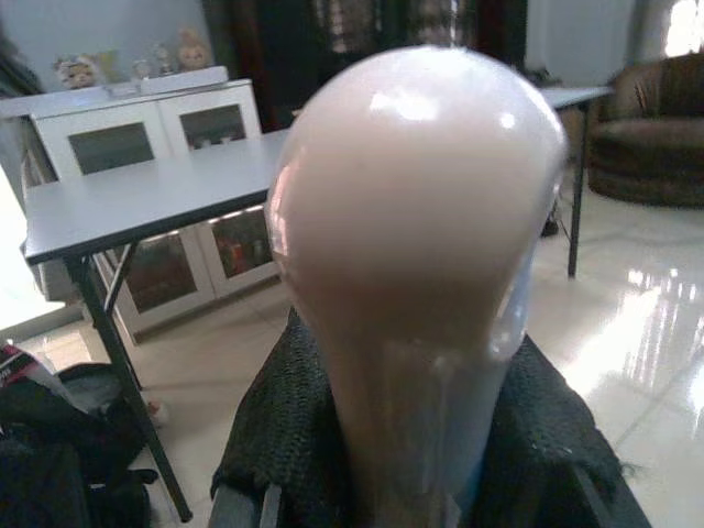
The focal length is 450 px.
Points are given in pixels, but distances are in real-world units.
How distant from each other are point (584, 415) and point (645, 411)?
120.2cm

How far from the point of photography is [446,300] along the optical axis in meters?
0.06

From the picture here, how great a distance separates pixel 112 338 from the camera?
762 mm

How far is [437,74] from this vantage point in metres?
0.06

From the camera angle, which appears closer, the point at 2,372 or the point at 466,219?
the point at 466,219

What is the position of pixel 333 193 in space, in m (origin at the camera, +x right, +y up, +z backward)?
(-0.003, 0.009, -0.056)

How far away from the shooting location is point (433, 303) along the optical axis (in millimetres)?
62

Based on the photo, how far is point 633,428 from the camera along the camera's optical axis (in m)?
1.01

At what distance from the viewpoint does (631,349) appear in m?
1.24

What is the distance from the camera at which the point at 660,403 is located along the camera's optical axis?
41.93 inches

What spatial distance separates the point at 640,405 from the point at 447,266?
124.5 cm

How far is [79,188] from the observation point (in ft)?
3.36

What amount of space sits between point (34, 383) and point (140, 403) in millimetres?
333

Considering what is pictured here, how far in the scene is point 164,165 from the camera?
1.15m

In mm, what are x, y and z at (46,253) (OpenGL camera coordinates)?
(-448, 18, -641)

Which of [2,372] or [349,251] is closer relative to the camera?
[349,251]

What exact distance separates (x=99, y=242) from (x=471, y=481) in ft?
2.44

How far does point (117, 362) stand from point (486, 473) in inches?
33.53

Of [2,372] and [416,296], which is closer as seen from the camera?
[416,296]

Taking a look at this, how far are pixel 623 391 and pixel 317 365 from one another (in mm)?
1270

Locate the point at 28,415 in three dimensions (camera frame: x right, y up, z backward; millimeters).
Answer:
(-686, -310, -928)
